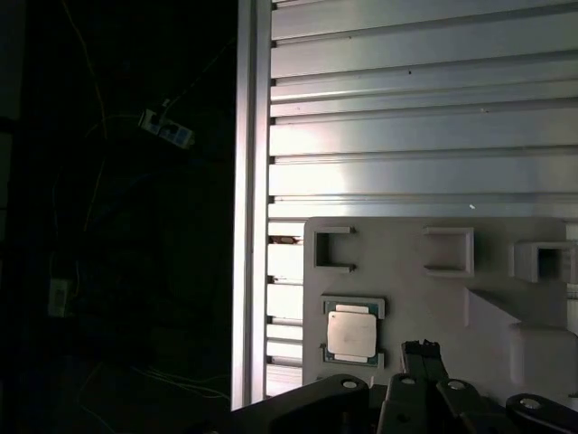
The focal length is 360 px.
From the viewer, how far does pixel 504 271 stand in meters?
0.297

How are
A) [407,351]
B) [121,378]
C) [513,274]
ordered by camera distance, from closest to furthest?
[407,351] → [513,274] → [121,378]

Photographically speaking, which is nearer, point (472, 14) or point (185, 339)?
point (472, 14)

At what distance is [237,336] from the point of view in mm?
361

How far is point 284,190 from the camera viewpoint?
35.6cm

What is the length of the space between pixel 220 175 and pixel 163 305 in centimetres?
50.7

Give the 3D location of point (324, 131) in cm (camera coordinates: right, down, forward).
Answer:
(3.6, -8.9, 34.7)

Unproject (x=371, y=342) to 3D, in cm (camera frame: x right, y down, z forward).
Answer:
(7.3, 10.3, 31.0)

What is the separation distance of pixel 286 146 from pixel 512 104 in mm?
202

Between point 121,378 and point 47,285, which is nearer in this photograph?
point 121,378

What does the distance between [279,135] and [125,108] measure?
1.206 m

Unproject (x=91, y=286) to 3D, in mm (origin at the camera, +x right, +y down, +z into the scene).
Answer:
(-752, 239, 1364)

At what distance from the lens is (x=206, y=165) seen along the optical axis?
1.254m

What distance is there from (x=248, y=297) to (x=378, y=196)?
163 millimetres

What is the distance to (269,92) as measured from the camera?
363 mm

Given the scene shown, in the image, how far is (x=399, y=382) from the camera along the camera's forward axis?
107 millimetres

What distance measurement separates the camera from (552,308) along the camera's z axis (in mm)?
288

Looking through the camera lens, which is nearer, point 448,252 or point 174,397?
point 448,252

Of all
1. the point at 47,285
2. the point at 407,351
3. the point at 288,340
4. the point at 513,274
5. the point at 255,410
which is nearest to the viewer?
the point at 255,410

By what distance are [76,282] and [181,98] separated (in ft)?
2.682

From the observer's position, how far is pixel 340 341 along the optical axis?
0.317m

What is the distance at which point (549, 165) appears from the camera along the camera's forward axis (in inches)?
11.61

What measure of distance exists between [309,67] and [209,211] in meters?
0.945
